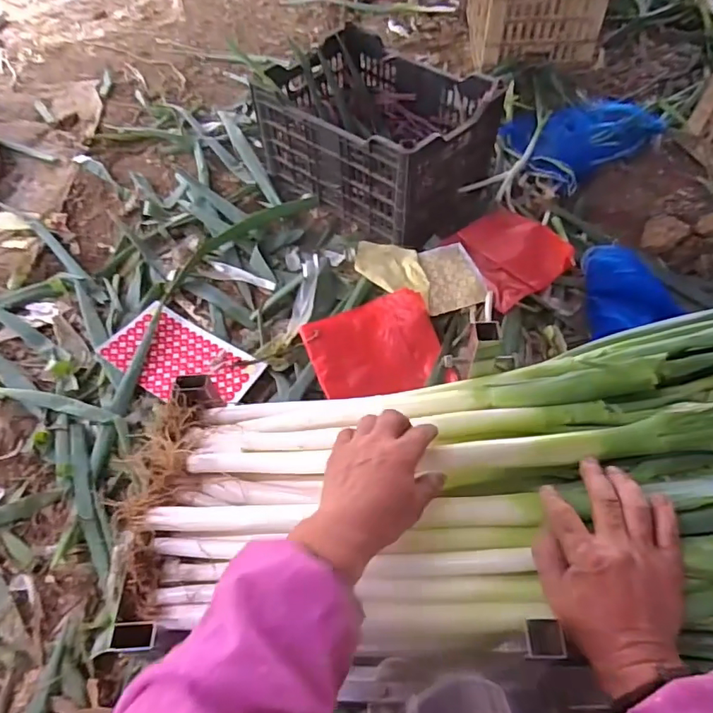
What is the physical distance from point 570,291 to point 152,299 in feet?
2.899

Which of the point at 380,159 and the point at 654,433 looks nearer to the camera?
the point at 654,433

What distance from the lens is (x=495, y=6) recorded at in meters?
1.399

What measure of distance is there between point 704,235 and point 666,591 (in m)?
1.035

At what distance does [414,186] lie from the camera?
1.022 m

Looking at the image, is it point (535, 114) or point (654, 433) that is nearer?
point (654, 433)

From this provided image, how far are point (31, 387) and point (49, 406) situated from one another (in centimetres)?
7.0

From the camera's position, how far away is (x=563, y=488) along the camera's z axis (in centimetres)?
48.9

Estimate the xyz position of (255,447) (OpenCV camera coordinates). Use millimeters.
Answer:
(-109, 97, 557)

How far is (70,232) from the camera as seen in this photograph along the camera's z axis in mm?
1228

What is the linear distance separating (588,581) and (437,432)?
0.167m

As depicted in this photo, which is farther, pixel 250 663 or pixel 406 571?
pixel 406 571

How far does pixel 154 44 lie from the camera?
1.768 meters

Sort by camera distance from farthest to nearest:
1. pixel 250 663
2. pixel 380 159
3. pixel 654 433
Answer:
pixel 380 159
pixel 654 433
pixel 250 663

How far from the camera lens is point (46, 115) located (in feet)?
4.893

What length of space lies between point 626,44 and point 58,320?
5.740ft

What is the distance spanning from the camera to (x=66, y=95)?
5.108 feet

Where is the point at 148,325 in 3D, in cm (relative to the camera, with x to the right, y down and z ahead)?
(-42.0, -6.2, 105.0)

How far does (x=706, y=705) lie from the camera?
1.024 feet

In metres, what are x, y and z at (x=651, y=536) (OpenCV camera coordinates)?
(0.221, 0.135, 0.388)

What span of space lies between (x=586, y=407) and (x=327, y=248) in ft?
2.616

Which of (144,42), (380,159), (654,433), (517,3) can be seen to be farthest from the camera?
(144,42)

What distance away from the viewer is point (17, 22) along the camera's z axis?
186.3 cm
